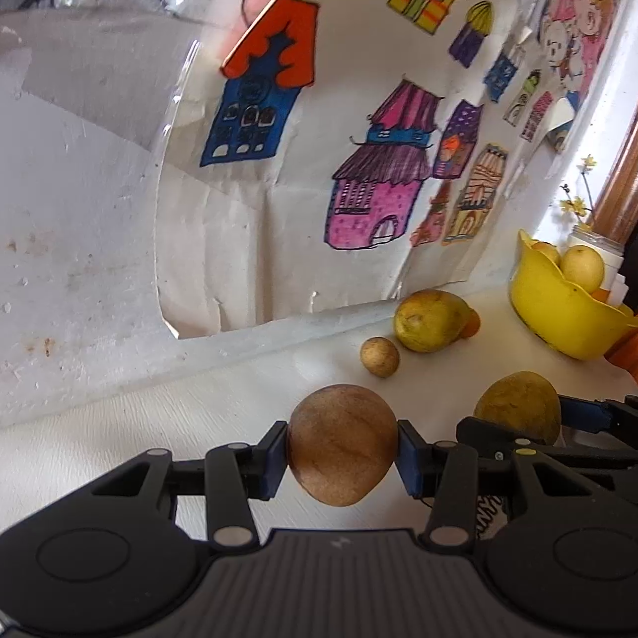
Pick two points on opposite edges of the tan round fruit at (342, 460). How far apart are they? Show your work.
Actual size ≈ 4.9 cm
Opposite edges: (342, 384), (342, 506)
Size in pixels = 506 - 384 = 122 px
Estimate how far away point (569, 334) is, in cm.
38.8
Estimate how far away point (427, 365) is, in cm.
29.3
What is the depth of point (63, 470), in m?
0.121
